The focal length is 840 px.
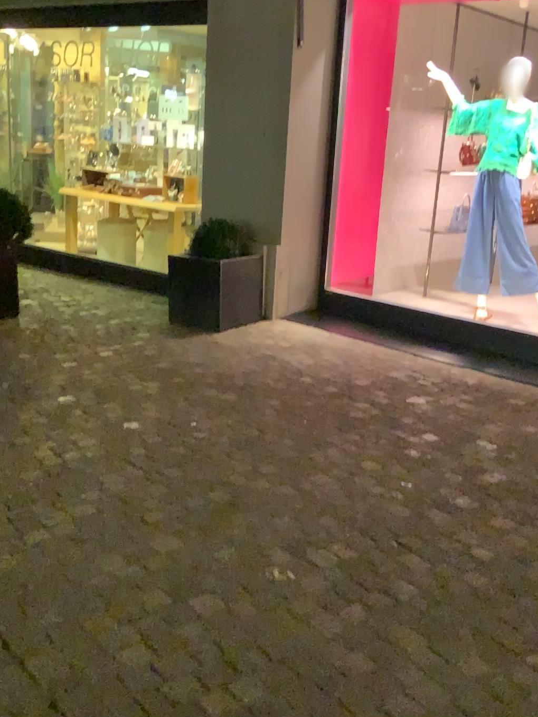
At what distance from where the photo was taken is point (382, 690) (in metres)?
2.18

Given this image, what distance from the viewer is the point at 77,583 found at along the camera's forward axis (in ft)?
8.69

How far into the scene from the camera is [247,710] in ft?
6.89

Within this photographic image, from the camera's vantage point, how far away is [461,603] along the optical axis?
2.60 m

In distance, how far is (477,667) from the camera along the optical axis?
2.29 meters

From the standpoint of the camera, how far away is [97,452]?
3.69 metres

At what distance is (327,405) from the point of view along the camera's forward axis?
439cm

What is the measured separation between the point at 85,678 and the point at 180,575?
22.6 inches

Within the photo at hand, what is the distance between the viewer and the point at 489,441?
3.99m

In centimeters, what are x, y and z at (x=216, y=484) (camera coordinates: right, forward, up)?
(-22, 343, -52)

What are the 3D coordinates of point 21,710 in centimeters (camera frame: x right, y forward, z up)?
(-61, 207, -87)

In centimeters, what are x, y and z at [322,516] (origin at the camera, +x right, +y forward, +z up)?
(21, 318, -60)

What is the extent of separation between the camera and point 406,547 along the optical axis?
9.66ft
